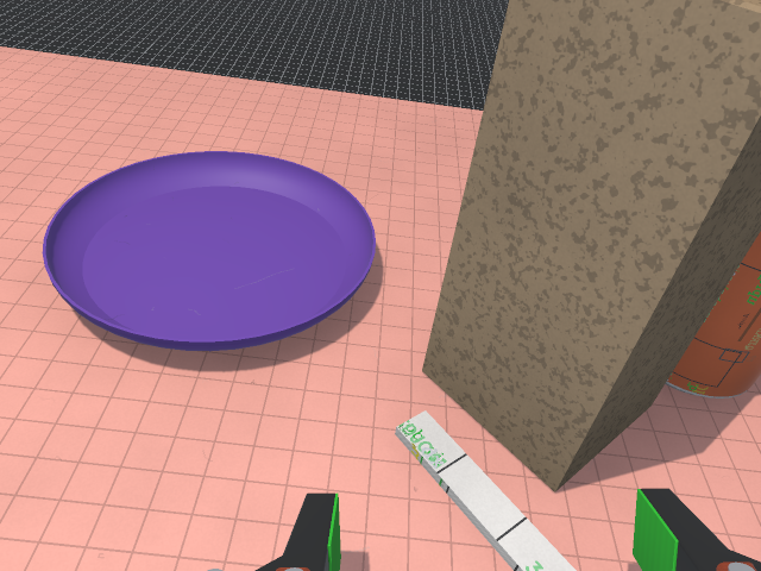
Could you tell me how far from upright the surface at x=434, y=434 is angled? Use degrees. 90 degrees
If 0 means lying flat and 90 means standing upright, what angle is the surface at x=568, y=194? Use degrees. 90 degrees
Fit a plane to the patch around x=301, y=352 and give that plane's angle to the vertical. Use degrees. 90 degrees
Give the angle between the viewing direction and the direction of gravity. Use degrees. 50 degrees
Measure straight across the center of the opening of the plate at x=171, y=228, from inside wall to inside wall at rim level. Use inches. 5 inches
